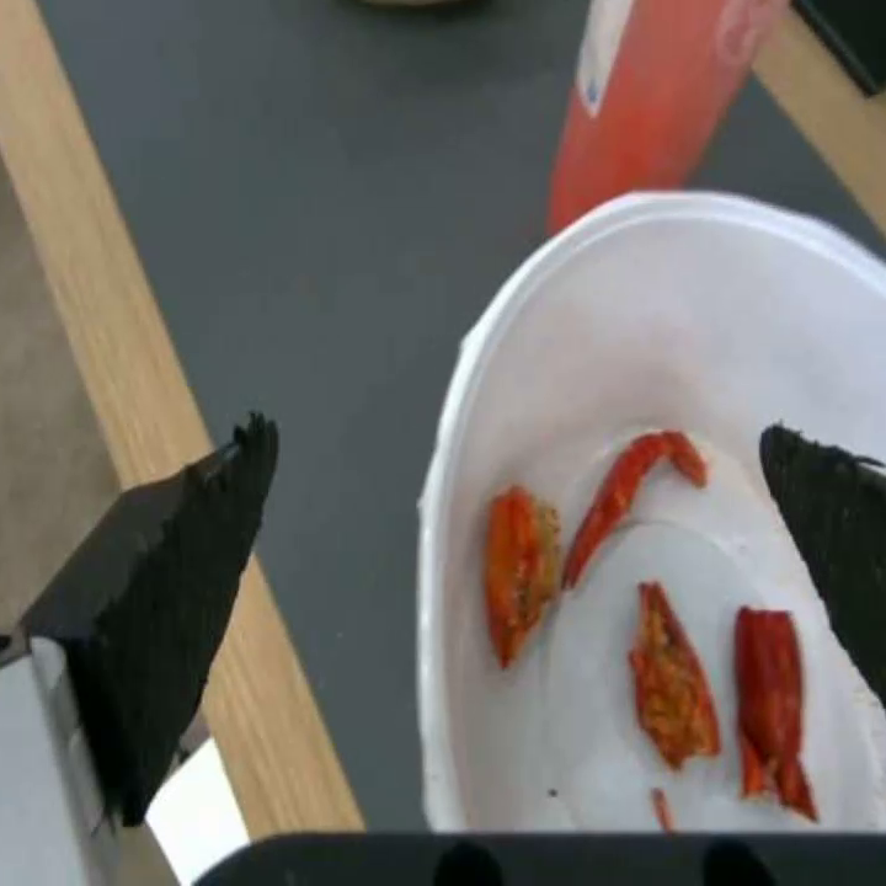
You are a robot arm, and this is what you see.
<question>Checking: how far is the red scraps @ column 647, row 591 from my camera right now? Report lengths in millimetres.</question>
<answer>260 millimetres, roughly.</answer>
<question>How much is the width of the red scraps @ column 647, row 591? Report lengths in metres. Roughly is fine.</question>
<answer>0.03 metres</answer>
